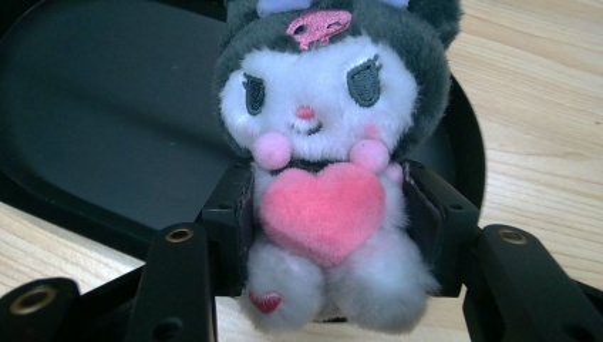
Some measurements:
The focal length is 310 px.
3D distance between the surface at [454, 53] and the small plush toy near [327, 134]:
6.4 inches.
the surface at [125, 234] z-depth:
6.6 inches.
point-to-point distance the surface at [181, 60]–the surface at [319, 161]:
5.9 inches.
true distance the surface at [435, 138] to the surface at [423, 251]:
4.6 inches.
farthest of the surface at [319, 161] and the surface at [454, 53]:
The surface at [454, 53].
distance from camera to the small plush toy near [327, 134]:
3.0 inches.
